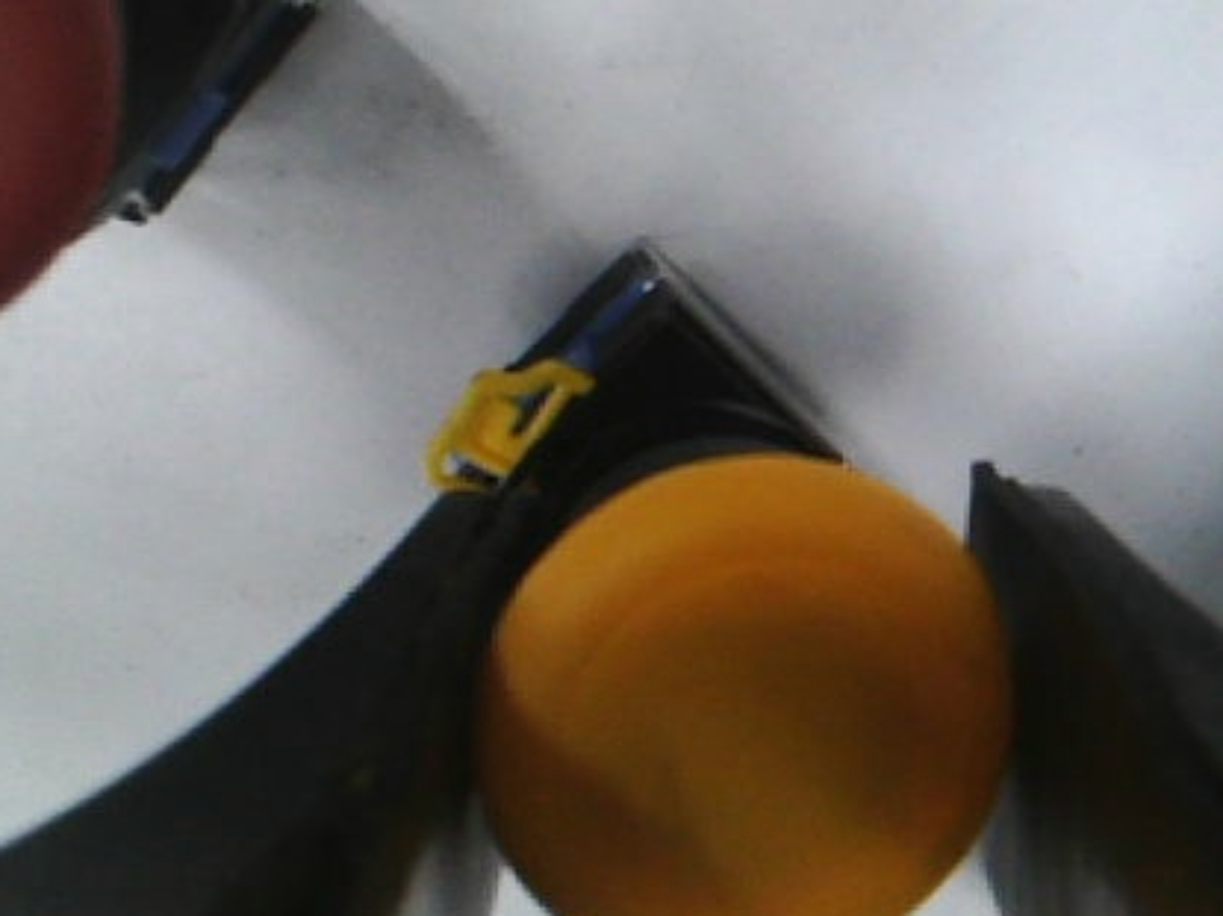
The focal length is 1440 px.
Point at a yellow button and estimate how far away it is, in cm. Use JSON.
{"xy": [744, 717], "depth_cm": 9.8}
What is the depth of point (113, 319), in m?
0.160
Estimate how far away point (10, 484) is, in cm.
16.3
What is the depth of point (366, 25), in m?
0.157
